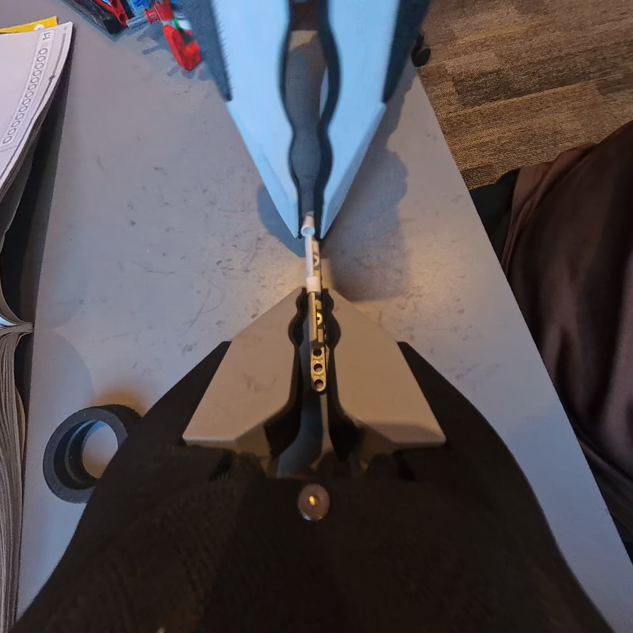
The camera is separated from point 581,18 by 42.5 inches.
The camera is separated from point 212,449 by 2.5 inches.
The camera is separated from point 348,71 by 4.0 inches.
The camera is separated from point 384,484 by 2.1 inches.
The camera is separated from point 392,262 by 6.2 inches.
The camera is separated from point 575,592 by 1.7 inches.
